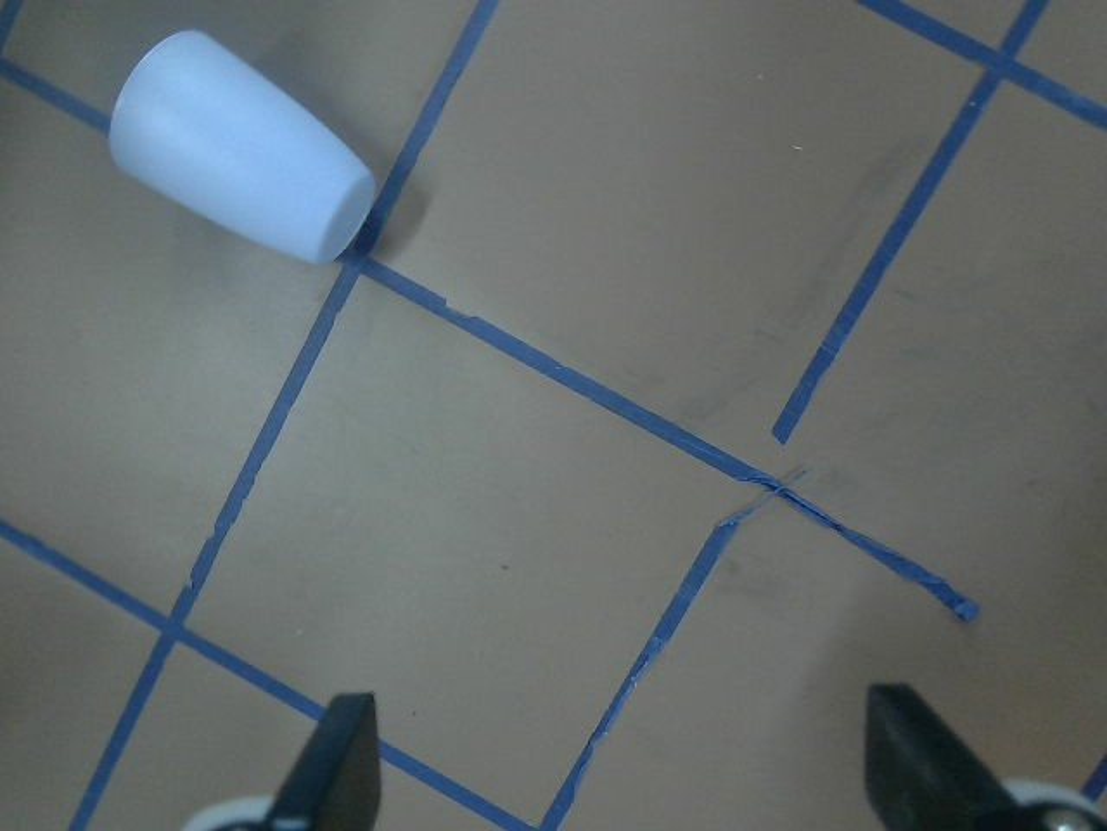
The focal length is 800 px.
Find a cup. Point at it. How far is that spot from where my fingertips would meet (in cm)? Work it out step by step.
Where the fingertips would meet: pixel (616, 707), depth ≈ 16.0 cm
Cup: pixel (204, 130), depth ≈ 36.3 cm
Ahead = object depth - fingertip depth = 36.3 - 16.0 = 20.3 cm
Right of the fingertips ≈ -17.1 cm
Down from the fingertips ≈ -18.8 cm
Distance = √(ahead² + right² + down²) = √(20.3² + (-17.1)² + (-18.8)²) = 32.5 cm
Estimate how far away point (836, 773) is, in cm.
43.3
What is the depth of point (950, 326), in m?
0.405
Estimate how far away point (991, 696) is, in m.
0.421
